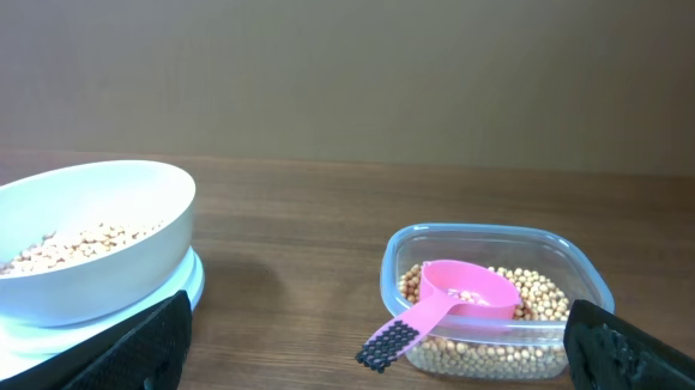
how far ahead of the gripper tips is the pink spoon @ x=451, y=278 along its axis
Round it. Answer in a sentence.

Along where the gripper points, the separation between its tips and the pink spoon @ x=451, y=278 is 19 cm.

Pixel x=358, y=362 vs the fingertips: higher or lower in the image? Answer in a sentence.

Pixel x=358, y=362 is lower in the image.

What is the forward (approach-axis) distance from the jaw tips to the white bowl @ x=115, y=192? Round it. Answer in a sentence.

Moving straight along its axis, the tool tip reaches the level of the white bowl @ x=115, y=192 after 26 cm.

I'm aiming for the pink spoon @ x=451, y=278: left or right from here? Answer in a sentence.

To line up with the pink spoon @ x=451, y=278, the gripper must shift right.

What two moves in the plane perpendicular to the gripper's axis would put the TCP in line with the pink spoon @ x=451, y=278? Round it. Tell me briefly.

Move the gripper 6 cm right and 14 cm down.

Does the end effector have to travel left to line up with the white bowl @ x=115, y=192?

Yes

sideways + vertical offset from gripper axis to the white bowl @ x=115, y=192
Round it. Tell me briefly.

You'd move 25 cm left and 10 cm down.

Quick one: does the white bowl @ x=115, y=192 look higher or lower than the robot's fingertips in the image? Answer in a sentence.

The white bowl @ x=115, y=192 is higher in the image.

